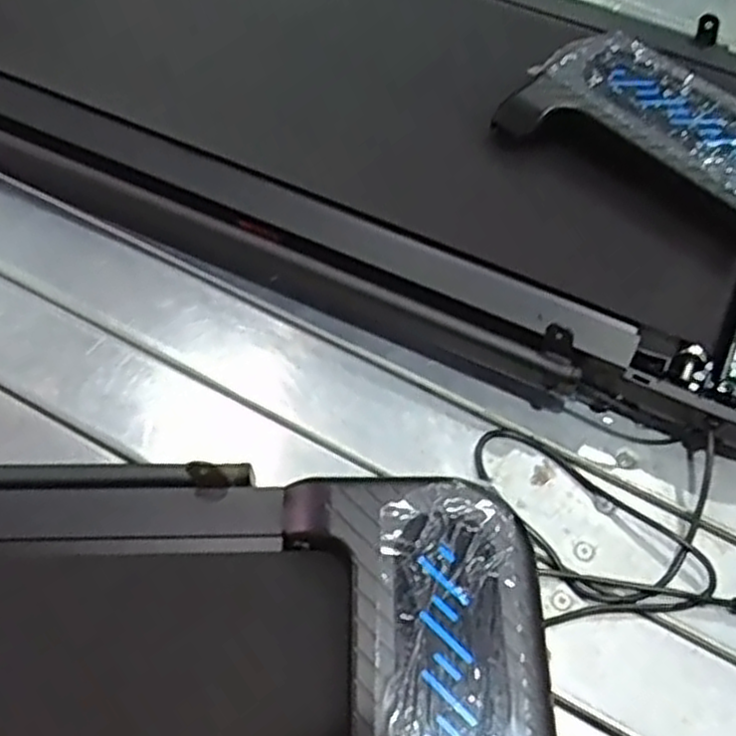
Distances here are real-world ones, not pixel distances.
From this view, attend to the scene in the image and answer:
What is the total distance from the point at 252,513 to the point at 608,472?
338 millimetres

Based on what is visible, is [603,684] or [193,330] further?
[193,330]

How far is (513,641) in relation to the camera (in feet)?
1.709

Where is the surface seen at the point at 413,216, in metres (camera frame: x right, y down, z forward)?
(0.054, -0.174, 0.900)

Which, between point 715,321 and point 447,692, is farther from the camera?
point 715,321

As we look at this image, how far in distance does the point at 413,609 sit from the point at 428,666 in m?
0.040

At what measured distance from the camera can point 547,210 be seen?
2.870 ft

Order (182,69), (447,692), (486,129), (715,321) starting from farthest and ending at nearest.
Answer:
(182,69) → (486,129) → (715,321) → (447,692)

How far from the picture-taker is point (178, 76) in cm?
103.3

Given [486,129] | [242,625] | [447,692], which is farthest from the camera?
[486,129]

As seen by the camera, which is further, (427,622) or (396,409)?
(396,409)

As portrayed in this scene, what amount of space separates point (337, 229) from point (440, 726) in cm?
49.4

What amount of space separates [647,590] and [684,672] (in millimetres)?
70

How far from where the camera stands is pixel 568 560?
672 millimetres

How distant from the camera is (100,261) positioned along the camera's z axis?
0.873 m

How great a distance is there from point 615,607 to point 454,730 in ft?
0.742

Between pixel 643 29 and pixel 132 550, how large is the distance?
0.838m

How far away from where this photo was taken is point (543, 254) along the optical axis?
899mm

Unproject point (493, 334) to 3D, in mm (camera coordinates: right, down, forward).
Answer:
(121, -31, 738)

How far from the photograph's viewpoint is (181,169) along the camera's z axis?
2.851 ft

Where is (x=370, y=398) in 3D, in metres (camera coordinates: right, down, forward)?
(0.004, 0.030, 0.764)

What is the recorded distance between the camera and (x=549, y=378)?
72.2 cm

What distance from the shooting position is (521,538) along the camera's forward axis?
0.564m
